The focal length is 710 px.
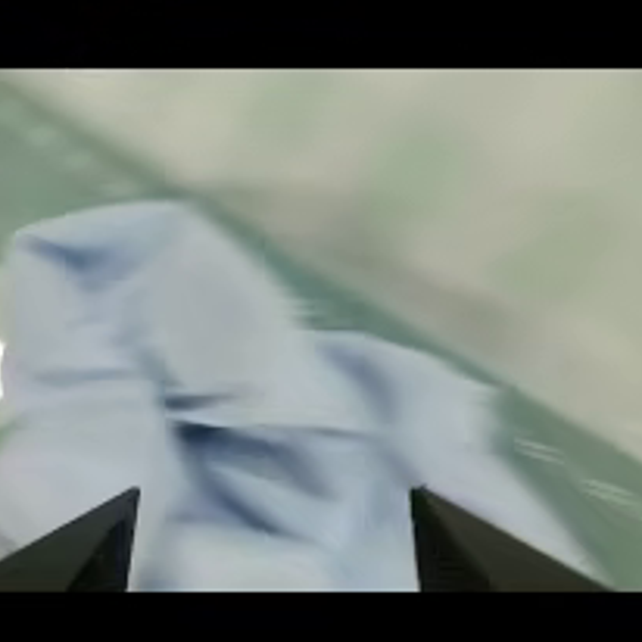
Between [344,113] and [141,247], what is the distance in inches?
5.33

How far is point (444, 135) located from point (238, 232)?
118 mm

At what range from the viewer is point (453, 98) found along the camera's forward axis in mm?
320

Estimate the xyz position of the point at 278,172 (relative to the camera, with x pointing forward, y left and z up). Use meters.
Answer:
(0.362, 0.021, 0.074)

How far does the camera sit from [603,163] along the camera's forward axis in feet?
0.989

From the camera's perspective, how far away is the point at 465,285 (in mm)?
336

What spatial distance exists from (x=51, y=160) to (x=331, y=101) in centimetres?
18.6

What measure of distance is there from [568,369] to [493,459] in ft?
0.182

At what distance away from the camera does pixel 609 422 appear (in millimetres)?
322

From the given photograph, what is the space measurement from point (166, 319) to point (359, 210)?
0.124 metres

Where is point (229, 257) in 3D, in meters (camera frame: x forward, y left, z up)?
(0.378, 0.049, 0.034)

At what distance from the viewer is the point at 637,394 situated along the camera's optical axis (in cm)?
31.5

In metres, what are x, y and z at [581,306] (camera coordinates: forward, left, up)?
(0.317, -0.111, 0.006)

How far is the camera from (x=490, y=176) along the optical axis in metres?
0.321

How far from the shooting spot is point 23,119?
0.427 meters

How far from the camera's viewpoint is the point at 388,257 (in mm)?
349

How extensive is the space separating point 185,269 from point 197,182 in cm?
4.7

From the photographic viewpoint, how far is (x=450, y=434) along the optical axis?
0.349 meters
